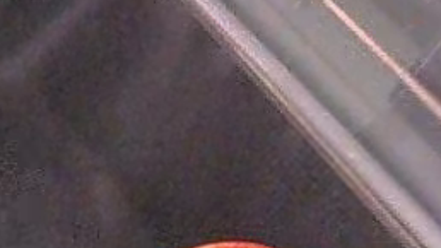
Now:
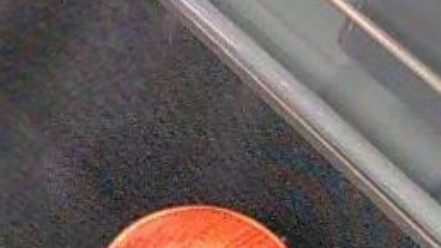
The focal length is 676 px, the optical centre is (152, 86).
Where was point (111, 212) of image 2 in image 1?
[158, 241]
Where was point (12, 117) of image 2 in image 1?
[68, 138]
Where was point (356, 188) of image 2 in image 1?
[391, 235]
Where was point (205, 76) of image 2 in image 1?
[254, 114]
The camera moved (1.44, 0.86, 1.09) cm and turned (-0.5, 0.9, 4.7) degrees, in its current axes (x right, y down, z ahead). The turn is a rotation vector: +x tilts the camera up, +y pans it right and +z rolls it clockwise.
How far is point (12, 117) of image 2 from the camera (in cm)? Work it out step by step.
Match in image 1: (68, 138)
Lens distortion: small
Corrected for the turn = (68, 138) rotated by (0.5, -0.9, -4.7) degrees = (62, 139)
Shift in x = 62 - 12 = 50 px
Pixels from centre = 62 - 152 = -90 px
Depth = (focal length * move right - pixels from centre * move ahead) / shift = (676 * 1.44 - (-90) * 1.09) / 50 = (973.44 - (-98.1)) / 50 = 1071.54 / 50 = 21.4 cm
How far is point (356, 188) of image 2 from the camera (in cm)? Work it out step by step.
Match in image 1: (391, 235)
Lens distortion: small
Corrected for the turn = (391, 235) rotated by (0.5, -0.9, -4.7) degrees = (390, 209)
Shift in x = 390 - 356 = 34 px
Pixels from centre = 390 - 152 = 238 px
Depth = (focal length * move right - pixels from centre * move ahead) / shift = (676 * 1.44 - 238 * 1.09) / 34 = (973.44 - 259.42) / 34 = 714.02 / 34 = 21.0 cm
